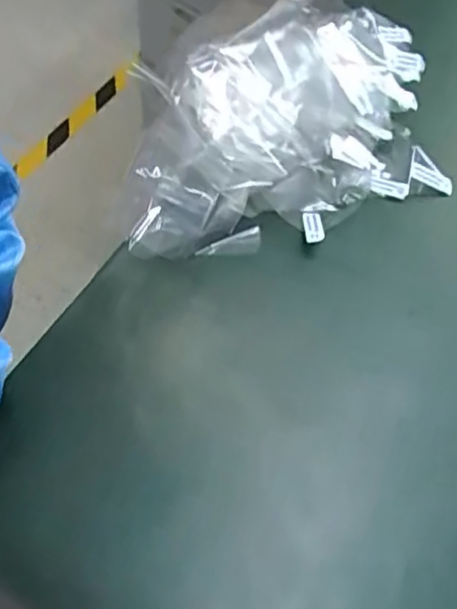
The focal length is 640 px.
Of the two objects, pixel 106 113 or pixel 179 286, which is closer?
pixel 179 286

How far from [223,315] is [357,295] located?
0.08m

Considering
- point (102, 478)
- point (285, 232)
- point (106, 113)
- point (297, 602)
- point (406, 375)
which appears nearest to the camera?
point (297, 602)

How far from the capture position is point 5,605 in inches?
9.62

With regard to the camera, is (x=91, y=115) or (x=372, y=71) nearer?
(x=372, y=71)

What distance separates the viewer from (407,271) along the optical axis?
0.37 m

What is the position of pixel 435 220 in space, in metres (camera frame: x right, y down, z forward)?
(0.126, -0.051, 0.394)

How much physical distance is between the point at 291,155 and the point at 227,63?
0.235ft

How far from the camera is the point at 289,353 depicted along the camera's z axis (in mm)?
348

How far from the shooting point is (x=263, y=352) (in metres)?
0.35

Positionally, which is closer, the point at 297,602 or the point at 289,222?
the point at 297,602

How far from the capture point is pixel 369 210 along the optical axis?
1.295ft

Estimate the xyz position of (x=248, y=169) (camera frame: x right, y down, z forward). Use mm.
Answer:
(11, -76, 370)

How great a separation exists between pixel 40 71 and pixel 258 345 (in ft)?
4.97

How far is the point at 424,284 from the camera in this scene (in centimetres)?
36.9

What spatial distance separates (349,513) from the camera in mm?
298

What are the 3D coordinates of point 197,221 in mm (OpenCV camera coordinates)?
(-18, -47, 368)

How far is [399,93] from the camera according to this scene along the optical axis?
398 millimetres

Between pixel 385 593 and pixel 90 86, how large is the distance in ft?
4.46

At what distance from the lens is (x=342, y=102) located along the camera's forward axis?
381 millimetres

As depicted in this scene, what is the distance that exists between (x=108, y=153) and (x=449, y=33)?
0.95 metres

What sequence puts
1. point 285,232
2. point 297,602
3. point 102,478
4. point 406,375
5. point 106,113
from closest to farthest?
1. point 297,602
2. point 102,478
3. point 406,375
4. point 285,232
5. point 106,113

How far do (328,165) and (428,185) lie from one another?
7.4 centimetres
